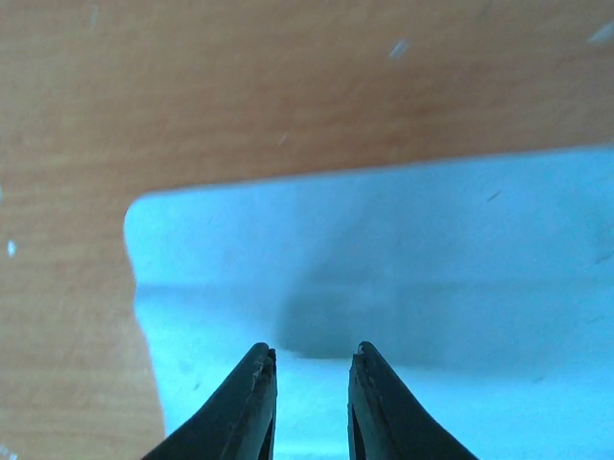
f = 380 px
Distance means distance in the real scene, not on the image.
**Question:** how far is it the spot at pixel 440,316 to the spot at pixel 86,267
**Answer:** 10.1 centimetres

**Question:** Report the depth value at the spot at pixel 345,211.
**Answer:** 9.4 centimetres

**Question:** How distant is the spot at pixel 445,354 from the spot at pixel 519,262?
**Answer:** 3.1 centimetres

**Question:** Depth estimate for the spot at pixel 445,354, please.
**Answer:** 9.9 centimetres

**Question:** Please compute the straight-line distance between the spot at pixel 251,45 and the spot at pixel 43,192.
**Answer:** 7.2 centimetres

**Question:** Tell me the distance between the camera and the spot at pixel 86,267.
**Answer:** 10.9 centimetres

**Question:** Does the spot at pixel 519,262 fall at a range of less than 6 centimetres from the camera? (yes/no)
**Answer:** no

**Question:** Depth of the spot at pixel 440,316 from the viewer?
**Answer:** 9.7 centimetres

